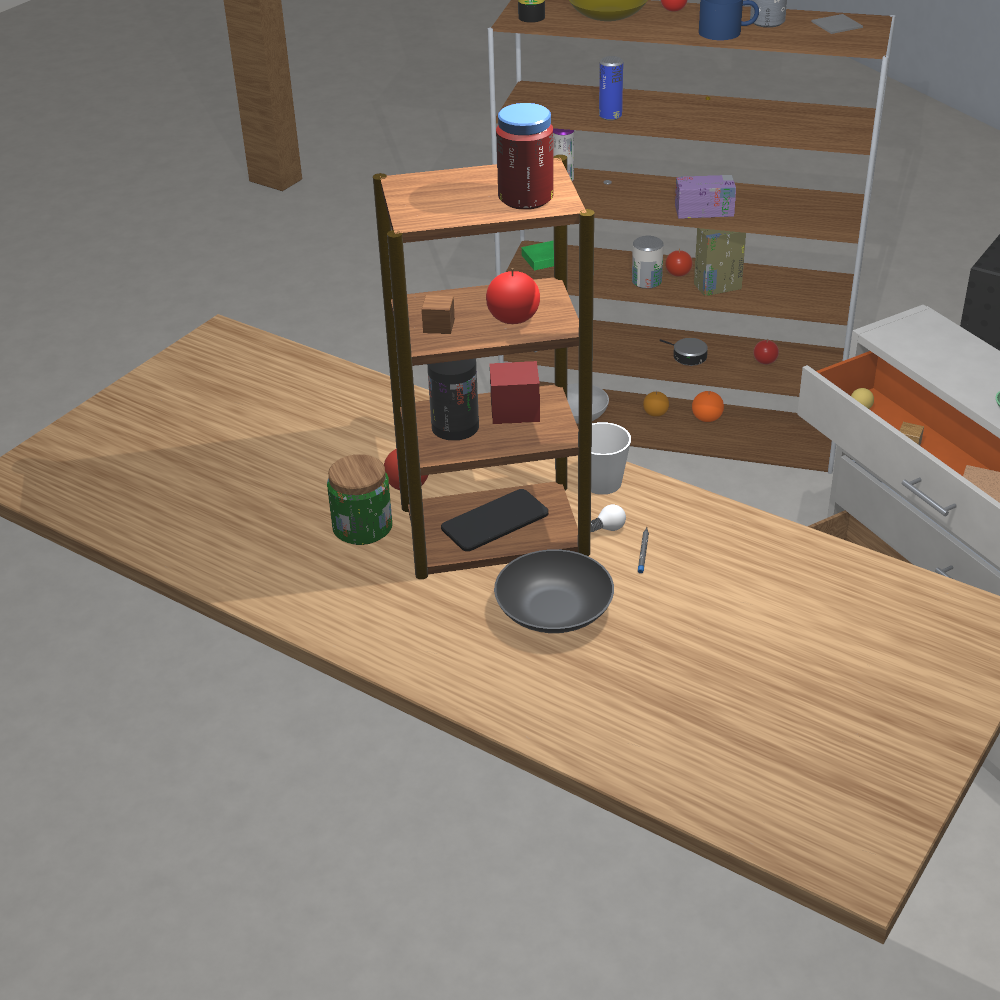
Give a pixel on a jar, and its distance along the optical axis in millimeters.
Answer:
[525,156], 1780 millimeters

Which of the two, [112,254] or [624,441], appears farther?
[112,254]

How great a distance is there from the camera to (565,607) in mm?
2054

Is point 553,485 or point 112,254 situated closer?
point 553,485

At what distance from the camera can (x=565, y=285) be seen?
2049mm

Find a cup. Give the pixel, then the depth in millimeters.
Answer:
(608, 457), 2198 millimeters

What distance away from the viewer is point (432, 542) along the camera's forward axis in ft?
7.074

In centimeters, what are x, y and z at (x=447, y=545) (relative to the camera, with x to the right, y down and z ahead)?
(-7.5, 6.5, 215.0)

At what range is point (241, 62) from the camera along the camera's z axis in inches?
193.16

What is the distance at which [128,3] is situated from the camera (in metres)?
6.612

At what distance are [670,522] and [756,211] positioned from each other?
60.98 inches

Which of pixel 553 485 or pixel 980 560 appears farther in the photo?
pixel 980 560

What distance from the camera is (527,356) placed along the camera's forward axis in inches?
151.96

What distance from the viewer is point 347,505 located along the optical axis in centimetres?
212.7

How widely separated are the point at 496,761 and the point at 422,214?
1526 millimetres

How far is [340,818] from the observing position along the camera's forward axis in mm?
2966

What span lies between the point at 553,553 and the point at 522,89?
71.96 inches

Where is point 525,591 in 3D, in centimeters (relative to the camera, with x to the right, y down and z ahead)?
(3.5, 12.6, 207.8)

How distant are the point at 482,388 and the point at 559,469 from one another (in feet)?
6.336
